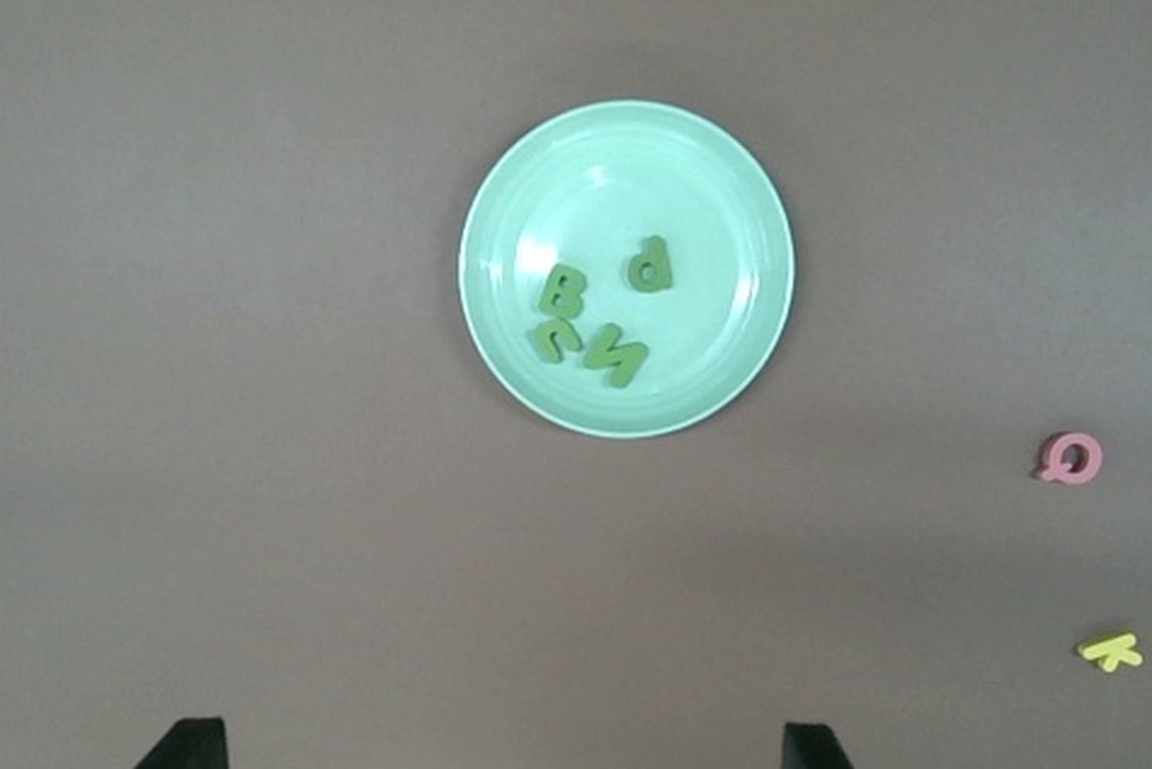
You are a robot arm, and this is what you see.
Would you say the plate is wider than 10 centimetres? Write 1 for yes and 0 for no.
1

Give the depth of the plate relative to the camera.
56.4 centimetres

